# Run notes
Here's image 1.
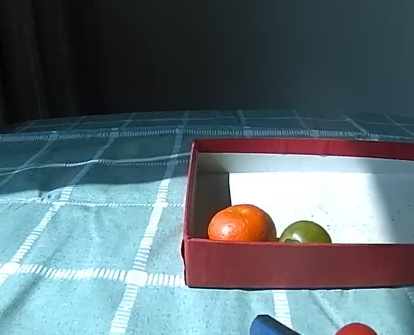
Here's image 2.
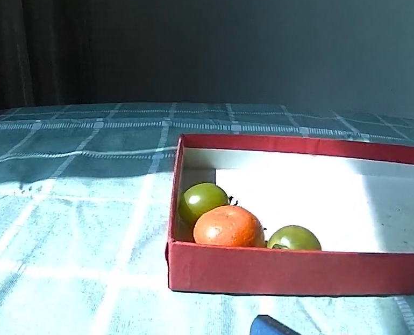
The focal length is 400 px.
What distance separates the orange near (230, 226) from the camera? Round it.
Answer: 23 cm
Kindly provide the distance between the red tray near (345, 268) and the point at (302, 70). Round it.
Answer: 104 cm
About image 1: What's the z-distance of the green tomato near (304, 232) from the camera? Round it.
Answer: 24 cm
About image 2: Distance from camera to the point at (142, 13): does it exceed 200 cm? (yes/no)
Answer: no
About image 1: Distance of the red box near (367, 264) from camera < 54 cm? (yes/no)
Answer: yes
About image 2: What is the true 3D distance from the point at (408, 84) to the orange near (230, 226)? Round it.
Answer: 108 cm
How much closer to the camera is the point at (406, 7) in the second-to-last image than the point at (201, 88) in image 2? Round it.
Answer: 25 cm
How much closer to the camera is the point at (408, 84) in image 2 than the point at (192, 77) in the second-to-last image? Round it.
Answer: 20 cm
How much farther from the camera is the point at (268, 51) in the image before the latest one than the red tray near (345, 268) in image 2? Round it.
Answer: 98 cm
